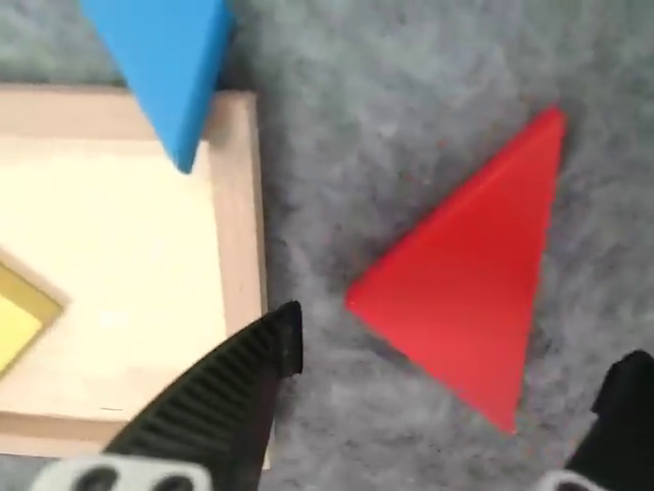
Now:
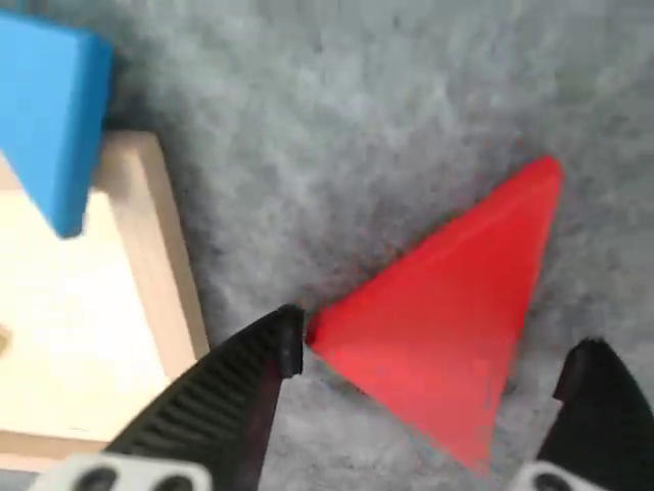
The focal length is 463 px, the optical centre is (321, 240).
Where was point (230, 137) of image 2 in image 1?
[317, 98]
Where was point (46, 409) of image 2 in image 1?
[87, 385]
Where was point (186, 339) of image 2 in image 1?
[254, 291]
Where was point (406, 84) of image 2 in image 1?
[470, 52]
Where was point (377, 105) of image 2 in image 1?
[445, 70]
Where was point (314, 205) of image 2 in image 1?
[381, 161]
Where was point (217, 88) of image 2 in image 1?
[313, 53]
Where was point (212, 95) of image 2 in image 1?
[307, 59]
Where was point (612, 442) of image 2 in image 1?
on the gripper
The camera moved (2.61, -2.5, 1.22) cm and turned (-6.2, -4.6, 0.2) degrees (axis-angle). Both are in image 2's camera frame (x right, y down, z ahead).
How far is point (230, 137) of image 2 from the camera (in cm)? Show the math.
In image 1: (317, 98)
Lens distortion: small
Without the rotation = (317, 98) rotated by (6.2, 4.6, -0.2) degrees = (354, 41)
Disparity in x = 354 − 230 = 124 px
Pixels from centre = 354 − 321 = 33 px
Depth = (focal length × move right − pixels from centre × move ahead) / disparity = (463 × 2.61 − 33 × 1.22) / 124 = (1208.43 − 40.26) / 124 = 1168.17 / 124 = 9.4 cm
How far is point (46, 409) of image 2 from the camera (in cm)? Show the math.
In image 1: (87, 385)
Lens distortion: small
Without the rotation = (87, 385) rotated by (6.2, 4.6, -0.2) degrees = (138, 328)
Disparity in x = 138 − 46 = 92 px
Pixels from centre = 138 − 321 = -183 px
Depth = (focal length × move right − pixels from centre × move ahead) / disparity = (463 × 2.61 − (-183) × 1.22) / 92 = (1208.43 − (-223.26)) / 92 = 1431.69 / 92 = 15.6 cm
